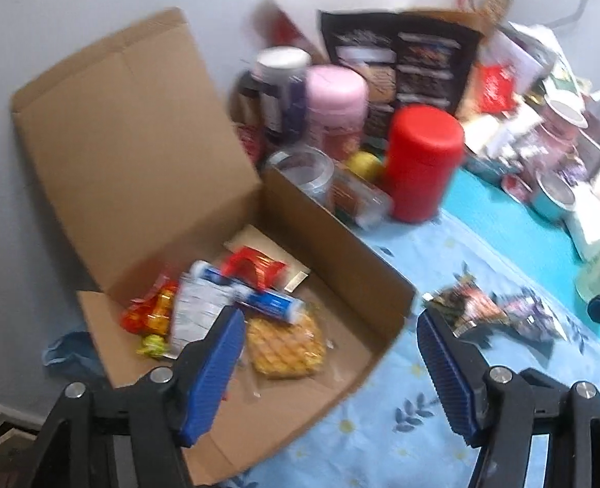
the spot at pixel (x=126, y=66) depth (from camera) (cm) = 26.5
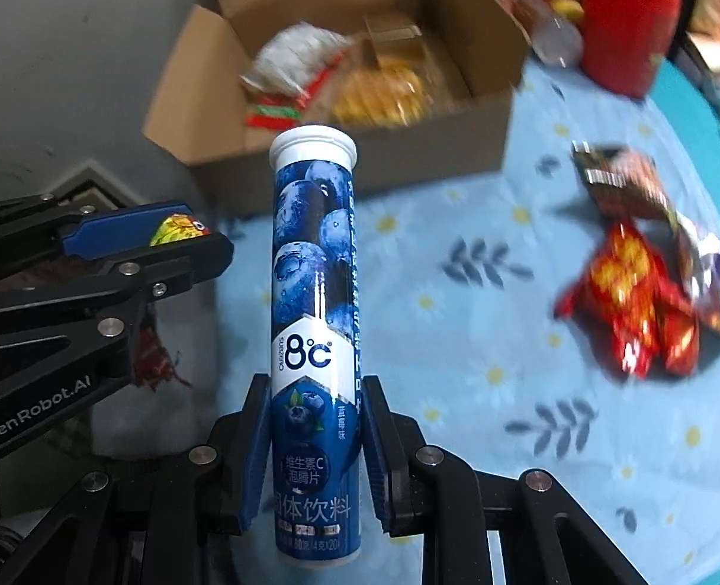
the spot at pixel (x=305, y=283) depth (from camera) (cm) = 10.3
